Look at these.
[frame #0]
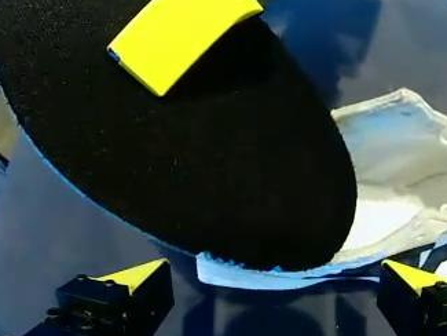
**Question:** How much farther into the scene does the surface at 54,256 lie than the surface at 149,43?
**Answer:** 15.6 cm.

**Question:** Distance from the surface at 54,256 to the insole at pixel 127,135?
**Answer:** 22.4 cm.

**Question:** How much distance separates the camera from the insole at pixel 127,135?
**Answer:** 7.2 cm.

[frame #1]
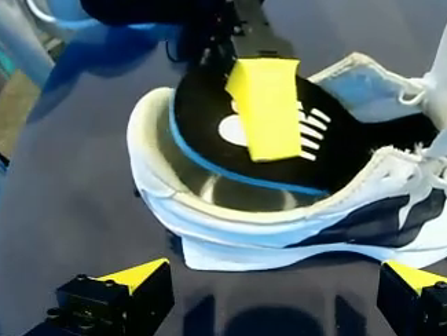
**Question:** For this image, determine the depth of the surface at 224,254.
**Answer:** 19.2 cm.

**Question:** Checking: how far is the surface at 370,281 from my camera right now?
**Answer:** 17.5 cm.

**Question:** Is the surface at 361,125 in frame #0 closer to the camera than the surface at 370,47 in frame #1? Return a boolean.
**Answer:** True

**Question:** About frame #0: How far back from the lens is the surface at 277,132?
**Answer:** 9.5 cm.

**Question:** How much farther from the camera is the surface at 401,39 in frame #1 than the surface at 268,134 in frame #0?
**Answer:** 18.3 cm.

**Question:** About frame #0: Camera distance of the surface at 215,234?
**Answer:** 8.3 cm.

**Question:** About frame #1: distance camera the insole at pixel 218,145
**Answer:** 12.8 cm.

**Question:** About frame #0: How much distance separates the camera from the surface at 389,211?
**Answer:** 18.3 cm.

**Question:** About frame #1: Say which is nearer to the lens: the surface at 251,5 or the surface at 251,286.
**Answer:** The surface at 251,5.

